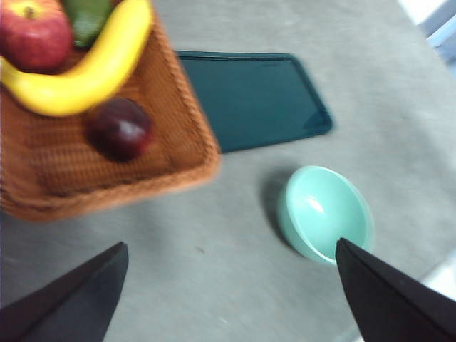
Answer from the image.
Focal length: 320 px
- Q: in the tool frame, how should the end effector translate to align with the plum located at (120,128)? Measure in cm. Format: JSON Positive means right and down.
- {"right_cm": -10.6, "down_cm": -0.3}
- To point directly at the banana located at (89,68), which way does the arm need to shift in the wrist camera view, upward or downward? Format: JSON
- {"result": "up"}
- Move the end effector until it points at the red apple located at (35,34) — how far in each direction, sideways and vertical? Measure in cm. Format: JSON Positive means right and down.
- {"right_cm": -17.9, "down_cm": -8.4}
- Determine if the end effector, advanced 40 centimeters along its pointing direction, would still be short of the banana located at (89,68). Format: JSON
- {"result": false}
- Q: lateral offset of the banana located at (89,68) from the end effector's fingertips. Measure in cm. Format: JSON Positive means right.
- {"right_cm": -14.6}
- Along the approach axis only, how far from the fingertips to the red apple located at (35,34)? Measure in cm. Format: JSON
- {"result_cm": 21.2}
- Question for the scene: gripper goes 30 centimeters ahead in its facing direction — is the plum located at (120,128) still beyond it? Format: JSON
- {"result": false}
